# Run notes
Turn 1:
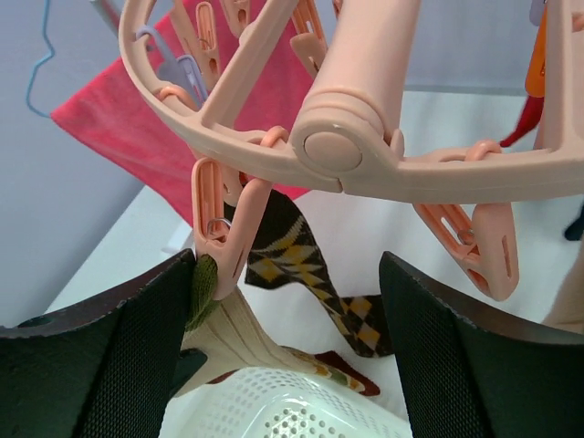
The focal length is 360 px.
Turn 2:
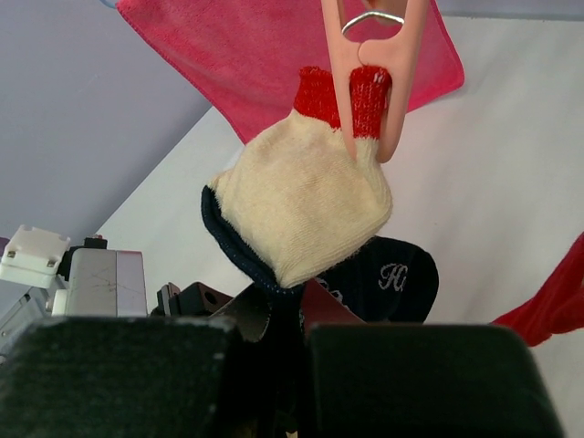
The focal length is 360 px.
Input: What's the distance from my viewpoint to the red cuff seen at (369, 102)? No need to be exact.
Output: About 4 in.
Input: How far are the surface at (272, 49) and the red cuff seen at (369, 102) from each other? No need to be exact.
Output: About 14 in.
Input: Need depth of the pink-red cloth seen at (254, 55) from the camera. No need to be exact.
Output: About 16 in.
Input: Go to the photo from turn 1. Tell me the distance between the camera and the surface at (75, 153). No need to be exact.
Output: About 25 in.
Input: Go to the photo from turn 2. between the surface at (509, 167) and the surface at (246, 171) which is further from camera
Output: The surface at (509, 167).
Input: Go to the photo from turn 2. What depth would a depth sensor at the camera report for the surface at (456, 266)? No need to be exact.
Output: About 14 in.
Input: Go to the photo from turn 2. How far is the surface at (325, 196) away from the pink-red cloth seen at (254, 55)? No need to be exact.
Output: About 14 in.
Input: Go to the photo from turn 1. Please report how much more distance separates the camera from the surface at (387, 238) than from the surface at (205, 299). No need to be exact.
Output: About 13 in.
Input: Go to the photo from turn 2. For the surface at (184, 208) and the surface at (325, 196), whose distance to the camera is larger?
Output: The surface at (184, 208).
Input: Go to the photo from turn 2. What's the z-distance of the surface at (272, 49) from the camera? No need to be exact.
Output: About 16 in.
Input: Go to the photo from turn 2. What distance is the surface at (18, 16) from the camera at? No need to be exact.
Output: About 19 in.
